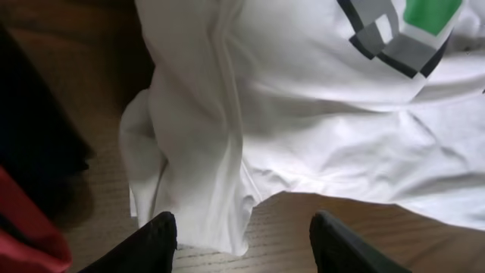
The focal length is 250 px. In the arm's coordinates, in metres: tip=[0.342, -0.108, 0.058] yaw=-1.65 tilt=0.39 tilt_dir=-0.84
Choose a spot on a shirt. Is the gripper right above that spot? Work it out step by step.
Shirt: at (205, 174)
Where the gripper would land: (216, 175)
Gap right in the picture ≈ -0.006 m
Gap up in the picture ≈ 0.001 m
Picture right, in the arm's axes = (cos(yaw), sin(yaw)) = (cos(-1.65), sin(-1.65)) = (-0.079, -0.997)
Picture up, in the arm's axes = (-sin(yaw), cos(yaw)) = (0.997, -0.079)
Move = gap right · picture right + gap up · picture up = -0.006 · (-0.079, -0.997) + 0.001 · (0.997, -0.079) = (0.001, 0.006) m
Goal = tip + move = (0.342, -0.108) + (0.001, 0.006) = (0.343, -0.102) m
Length of the move = √(0.001² + 0.006²) = 0.006 m
Lined up (within 0.02 m)? 0.006 < 0.02, so yes
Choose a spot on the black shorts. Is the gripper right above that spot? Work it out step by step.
Black shorts: at (30, 114)
Where the gripper would land: (216, 175)
Gap right in the picture ≈ -0.092 m
Gap up in the picture ≈ 0.038 m
Picture right, in the arm's axes = (cos(yaw), sin(yaw)) = (cos(-1.65), sin(-1.65)) = (-0.079, -0.997)
Picture up, in the arm's axes = (-sin(yaw), cos(yaw)) = (0.997, -0.079)
Move = gap right · picture right + gap up · picture up = -0.092 · (-0.079, -0.997) + 0.038 · (0.997, -0.079) = (0.045, 0.089) m
Goal = tip + move = (0.342, -0.108) + (0.045, 0.089) = (0.387, -0.019) m
Length of the move = √(0.045² + 0.089²) = 0.100 m
Lined up (within 0.02 m)? 0.100 ≥ 0.02, so no
